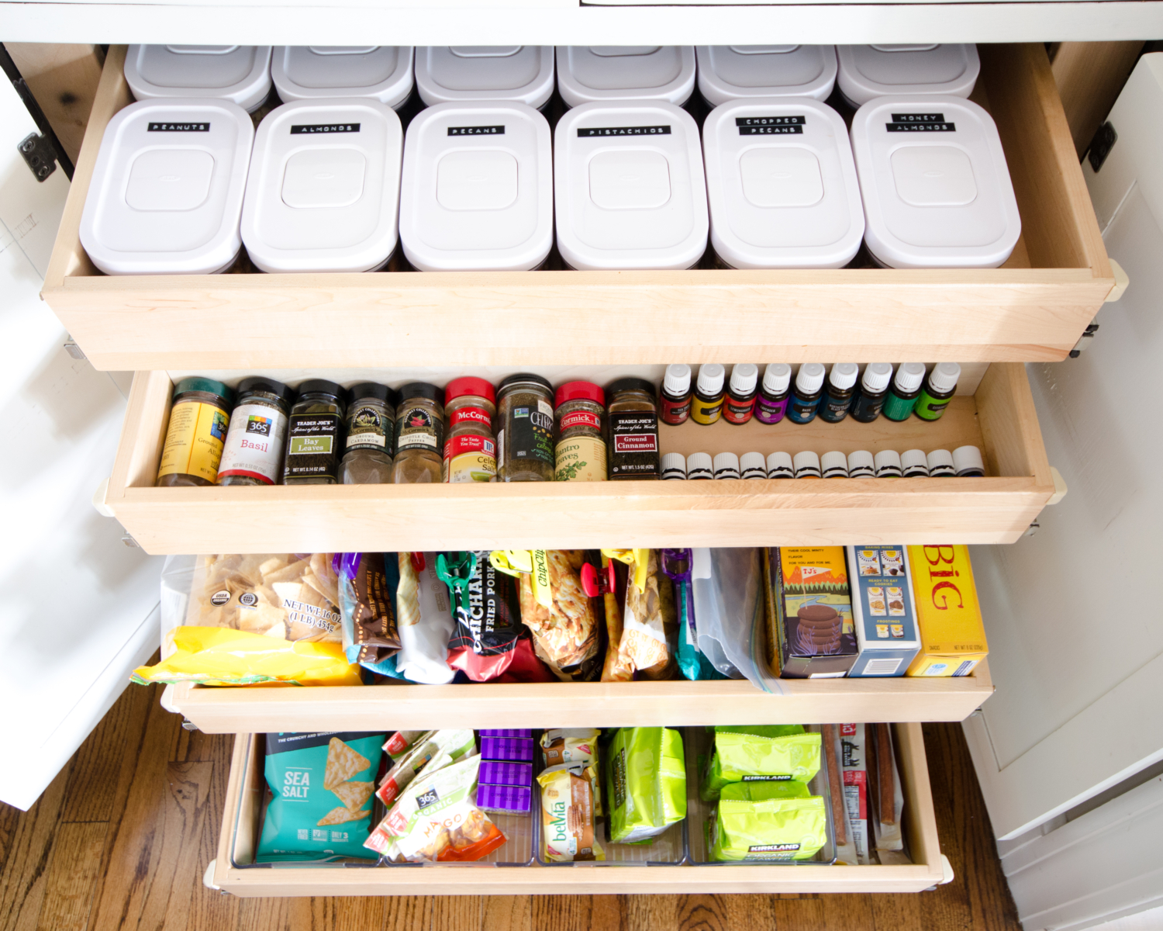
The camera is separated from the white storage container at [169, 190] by 812 mm.
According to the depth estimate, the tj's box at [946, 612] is 947 mm from the camera.
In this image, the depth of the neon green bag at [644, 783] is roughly 1091 mm.
